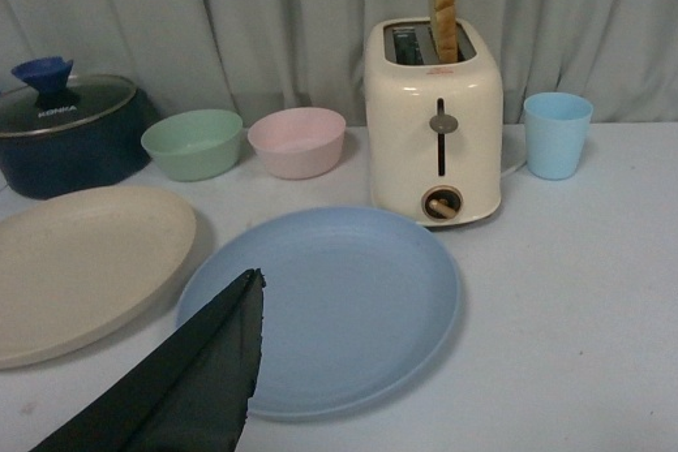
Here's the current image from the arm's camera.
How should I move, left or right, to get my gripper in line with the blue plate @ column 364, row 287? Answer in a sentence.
In the photo, the blue plate @ column 364, row 287 is found to the left of the gripper.
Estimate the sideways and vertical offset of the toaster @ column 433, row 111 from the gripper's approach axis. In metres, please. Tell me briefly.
You'd move 0.009 metres right and 0.123 metres down.
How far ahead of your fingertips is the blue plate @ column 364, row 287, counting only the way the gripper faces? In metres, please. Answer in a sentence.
The axial distance from the jaws to the blue plate @ column 364, row 287 is 0.261 metres.
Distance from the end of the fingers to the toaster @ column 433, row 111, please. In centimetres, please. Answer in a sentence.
Right now, the toaster @ column 433, row 111 is 35.8 centimetres from the gripper tips.
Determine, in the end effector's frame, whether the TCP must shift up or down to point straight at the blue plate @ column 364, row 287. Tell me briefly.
The gripper should go down.
